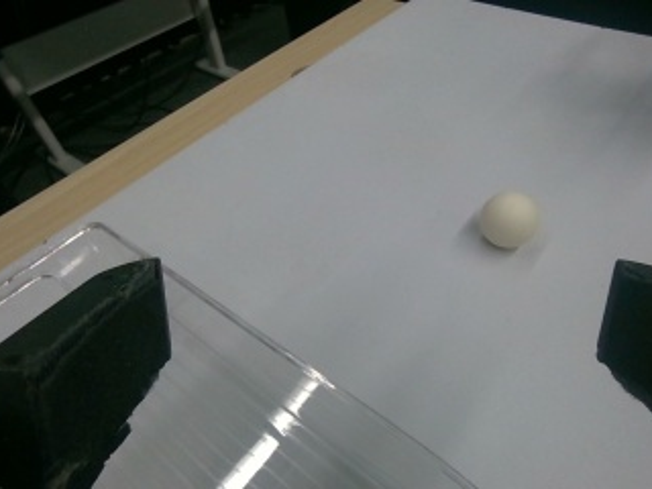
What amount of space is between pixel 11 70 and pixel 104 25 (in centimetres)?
38.0

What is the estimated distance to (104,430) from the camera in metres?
0.07

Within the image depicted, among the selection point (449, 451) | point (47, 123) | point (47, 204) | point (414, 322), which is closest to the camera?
point (449, 451)

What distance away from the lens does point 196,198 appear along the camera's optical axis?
0.40 metres

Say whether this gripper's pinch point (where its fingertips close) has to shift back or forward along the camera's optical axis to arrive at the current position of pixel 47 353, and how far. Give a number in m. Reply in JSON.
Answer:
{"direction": "back", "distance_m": 0.055}

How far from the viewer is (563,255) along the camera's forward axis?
313mm

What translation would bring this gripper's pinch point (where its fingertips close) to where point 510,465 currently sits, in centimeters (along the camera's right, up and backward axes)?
(8.3, -10.9, -11.5)

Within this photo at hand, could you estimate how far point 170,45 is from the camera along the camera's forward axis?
7.389 feet

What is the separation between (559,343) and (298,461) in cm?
17.3

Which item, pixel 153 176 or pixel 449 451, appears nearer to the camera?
pixel 449 451

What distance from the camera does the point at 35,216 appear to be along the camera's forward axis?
1.398 feet

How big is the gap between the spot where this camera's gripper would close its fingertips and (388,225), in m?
0.24

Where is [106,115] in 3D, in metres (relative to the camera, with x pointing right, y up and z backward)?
(-0.930, 0.551, -1.915)

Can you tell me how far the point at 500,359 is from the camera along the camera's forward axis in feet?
0.87

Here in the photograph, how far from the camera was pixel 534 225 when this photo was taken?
298mm

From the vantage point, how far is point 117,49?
175.4cm

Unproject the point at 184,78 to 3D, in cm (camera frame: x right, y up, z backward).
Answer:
(-65.0, 76.6, -206.1)

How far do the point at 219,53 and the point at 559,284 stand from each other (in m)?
2.07

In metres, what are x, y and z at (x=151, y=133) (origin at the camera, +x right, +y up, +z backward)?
(-0.198, 0.127, -0.512)

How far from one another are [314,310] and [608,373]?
185 mm

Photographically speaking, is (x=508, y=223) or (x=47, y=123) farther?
(x=47, y=123)

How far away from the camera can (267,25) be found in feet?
7.94

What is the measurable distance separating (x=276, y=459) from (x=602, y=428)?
0.588ft

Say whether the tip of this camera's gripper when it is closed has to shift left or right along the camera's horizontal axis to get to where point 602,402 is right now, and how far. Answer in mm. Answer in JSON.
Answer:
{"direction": "right", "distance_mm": 143}

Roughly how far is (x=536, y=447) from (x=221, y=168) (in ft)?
1.10

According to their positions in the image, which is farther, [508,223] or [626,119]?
[626,119]

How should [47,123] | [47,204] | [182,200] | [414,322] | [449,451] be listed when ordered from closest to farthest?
[449,451] → [414,322] → [182,200] → [47,204] → [47,123]
